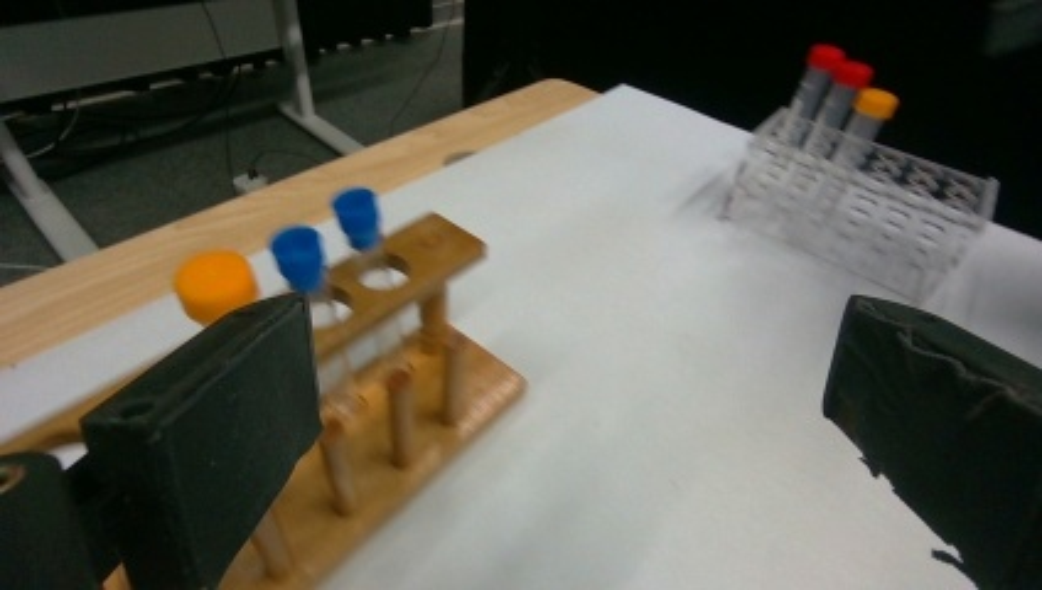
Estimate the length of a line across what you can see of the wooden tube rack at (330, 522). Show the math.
Physical span ≈ 14.2 cm
Edges: (348, 554), (461, 232)
Span in the image = √((461 - 348)² + (554 - 232)²) = 341 px
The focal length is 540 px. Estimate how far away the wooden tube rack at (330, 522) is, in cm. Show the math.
Depth = focal length × physical span / span in the image = 540 × 14.2 / 341 = 22.5 cm
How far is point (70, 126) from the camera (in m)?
1.566
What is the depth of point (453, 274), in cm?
23.2
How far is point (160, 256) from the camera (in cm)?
36.7
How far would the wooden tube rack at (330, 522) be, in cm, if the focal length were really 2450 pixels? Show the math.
Depth = focal length × physical span / span in the image = 2450 × 14.2 / 341 = 102.0 cm
